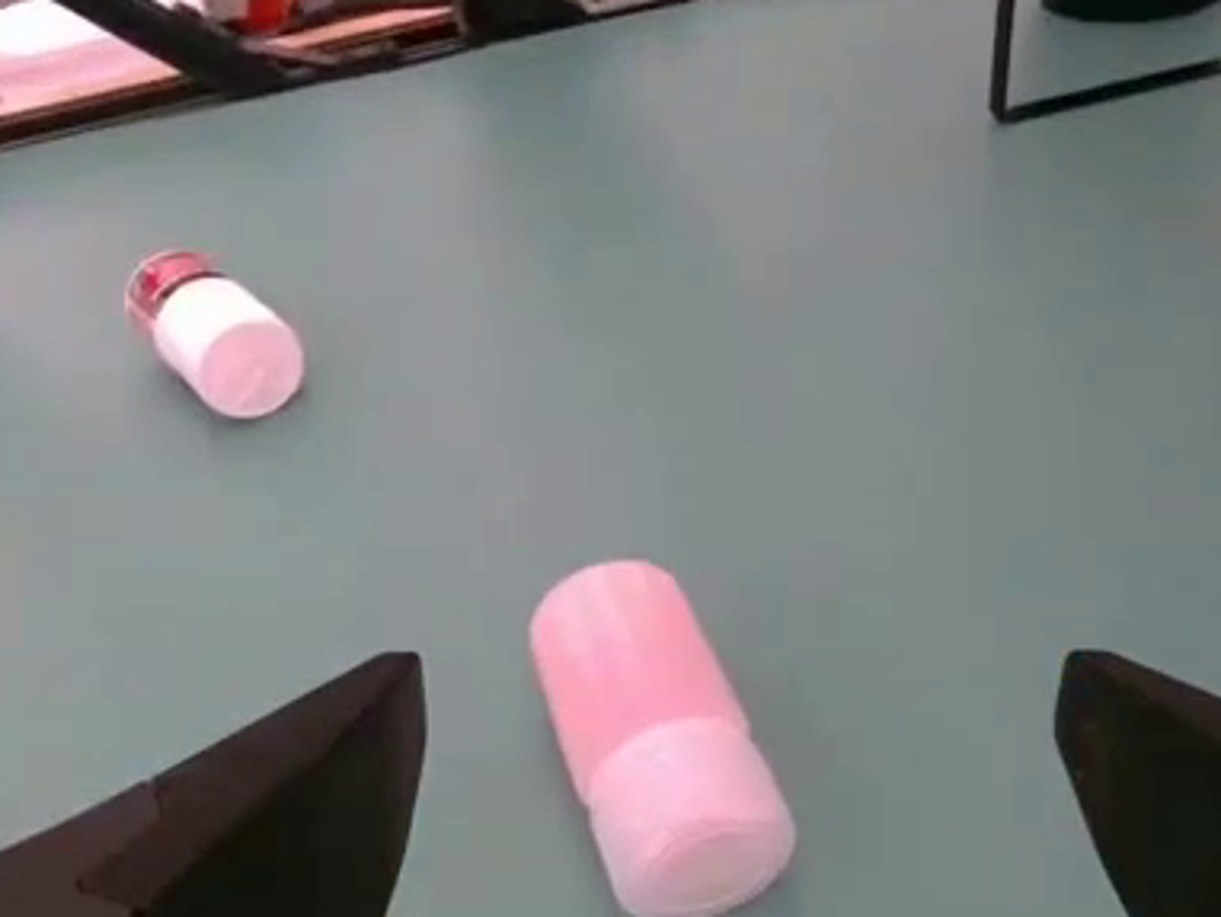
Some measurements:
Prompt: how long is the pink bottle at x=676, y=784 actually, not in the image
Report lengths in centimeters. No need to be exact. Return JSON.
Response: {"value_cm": 7}

